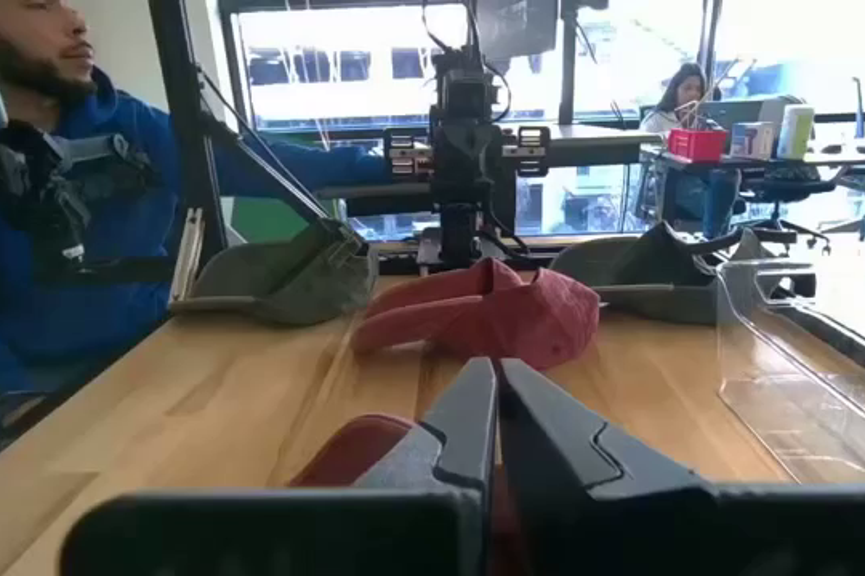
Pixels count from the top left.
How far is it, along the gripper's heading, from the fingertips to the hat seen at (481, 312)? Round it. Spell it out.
Thirty-three centimetres
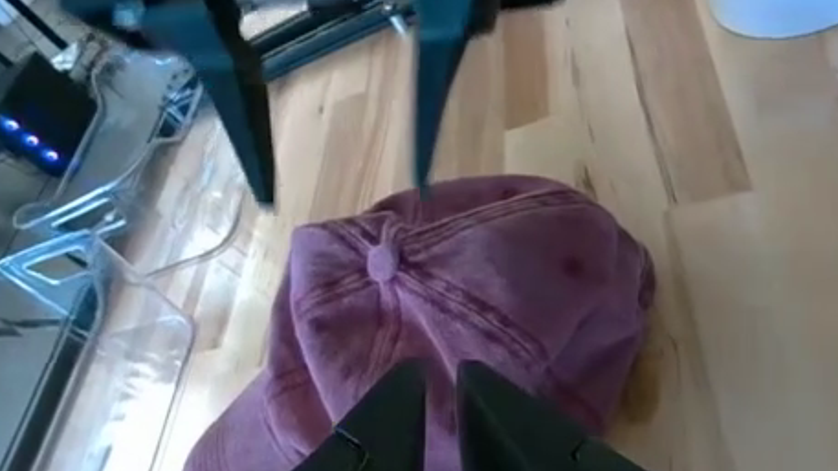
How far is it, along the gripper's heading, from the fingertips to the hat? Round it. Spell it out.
Thirteen centimetres
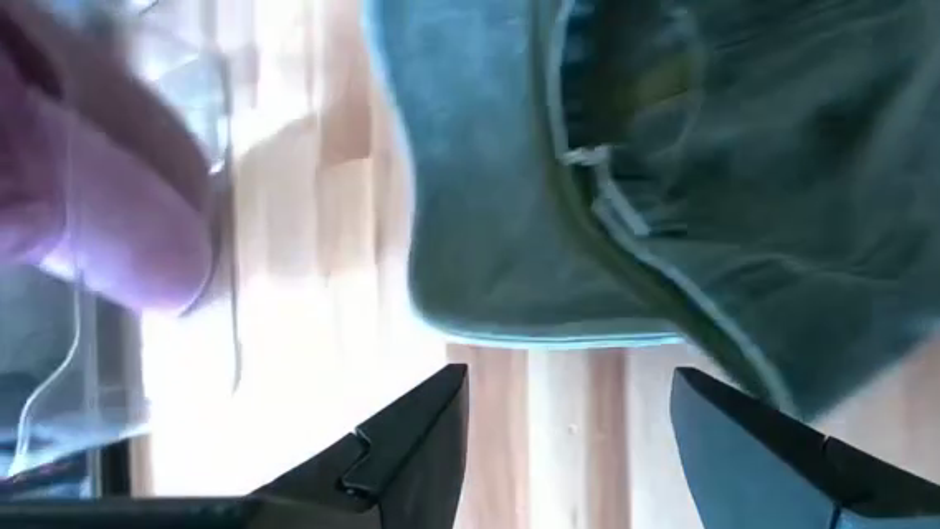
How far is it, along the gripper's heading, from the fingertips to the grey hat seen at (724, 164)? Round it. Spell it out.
Seven centimetres
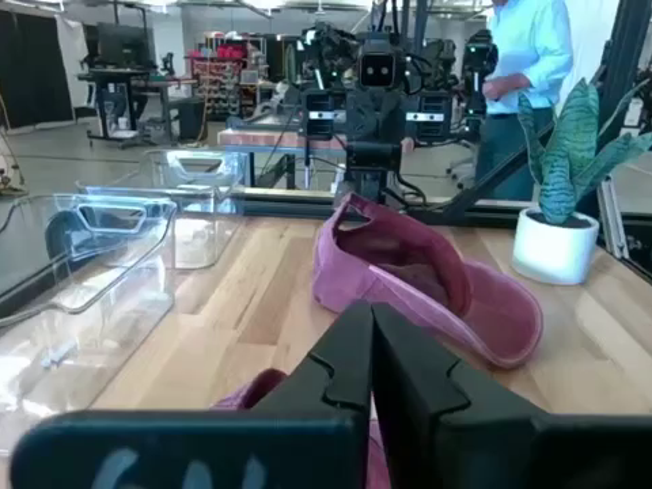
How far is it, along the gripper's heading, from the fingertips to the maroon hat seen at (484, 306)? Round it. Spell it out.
Thirty-one centimetres
